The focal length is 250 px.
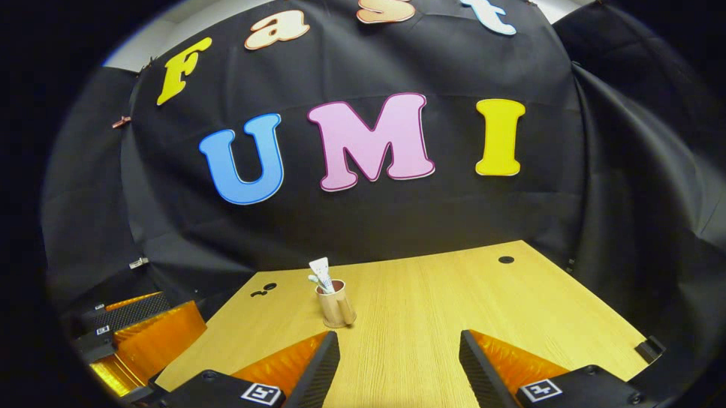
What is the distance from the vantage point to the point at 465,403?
22.7 cm

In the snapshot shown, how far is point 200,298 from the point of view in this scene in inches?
32.64

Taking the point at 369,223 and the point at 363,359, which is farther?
the point at 369,223

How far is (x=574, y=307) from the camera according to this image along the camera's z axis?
34.3 centimetres

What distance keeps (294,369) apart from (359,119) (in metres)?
0.684

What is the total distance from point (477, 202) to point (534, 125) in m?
0.366

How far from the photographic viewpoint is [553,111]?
0.582 m

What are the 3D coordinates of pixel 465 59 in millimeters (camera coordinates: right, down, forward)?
(287, -514, 566)

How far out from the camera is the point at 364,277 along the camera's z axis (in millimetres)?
758

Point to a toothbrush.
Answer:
(314, 280)

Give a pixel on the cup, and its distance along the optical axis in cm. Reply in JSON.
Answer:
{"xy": [335, 305], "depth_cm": 50.6}

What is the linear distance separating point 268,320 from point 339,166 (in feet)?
1.829

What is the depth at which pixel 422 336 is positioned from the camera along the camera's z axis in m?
0.427

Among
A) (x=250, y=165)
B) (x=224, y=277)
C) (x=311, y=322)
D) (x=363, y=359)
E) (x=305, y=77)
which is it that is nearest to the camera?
(x=363, y=359)

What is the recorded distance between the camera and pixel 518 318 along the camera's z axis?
0.391 meters

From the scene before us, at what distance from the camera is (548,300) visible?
40.8cm

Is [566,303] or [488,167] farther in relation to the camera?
[488,167]

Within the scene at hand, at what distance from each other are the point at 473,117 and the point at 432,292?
0.595m

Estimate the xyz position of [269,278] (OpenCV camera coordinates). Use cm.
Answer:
(-38.4, 32.5, 87.5)
